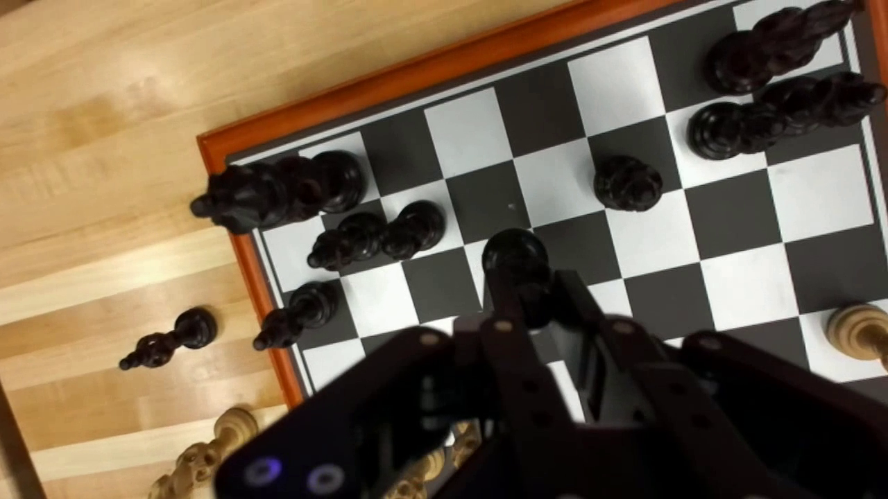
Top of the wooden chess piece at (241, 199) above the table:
14 centimetres
